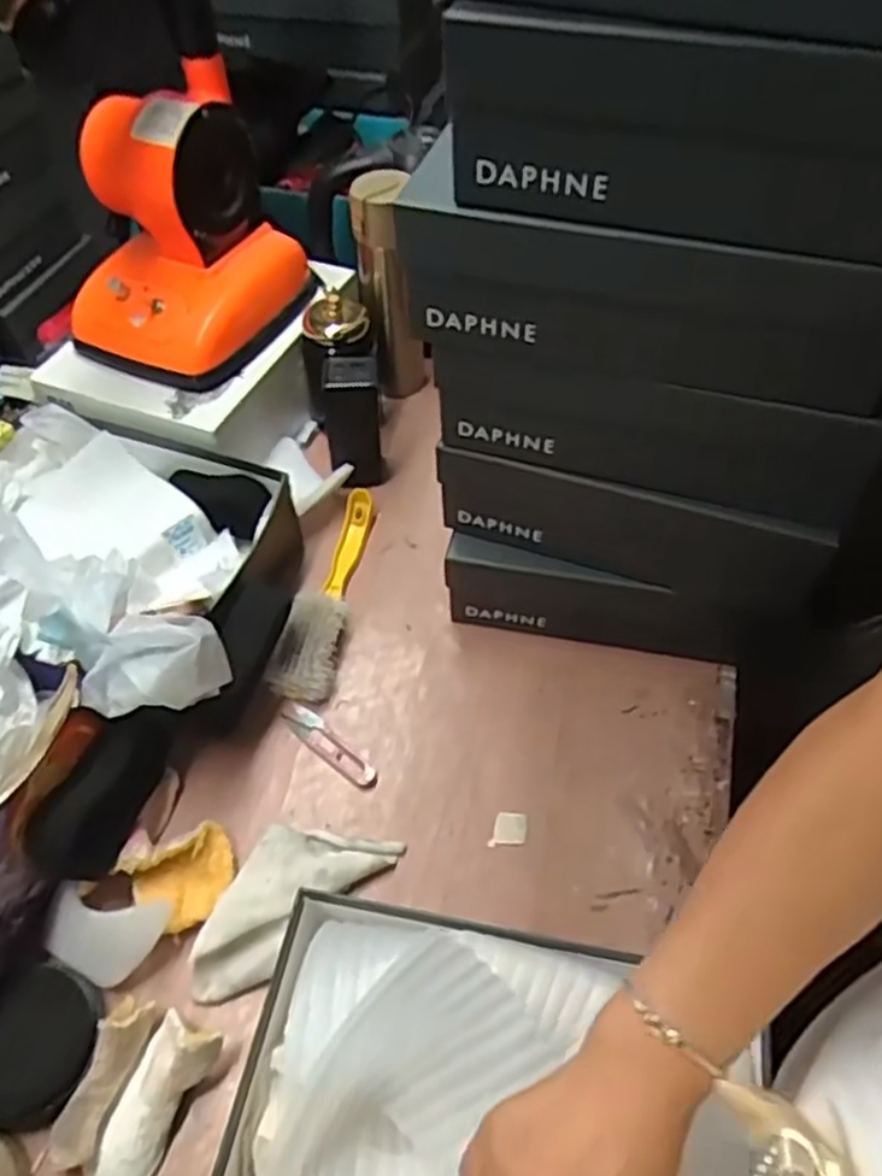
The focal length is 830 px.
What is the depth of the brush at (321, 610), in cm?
77.7
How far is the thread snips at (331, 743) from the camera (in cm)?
69.7
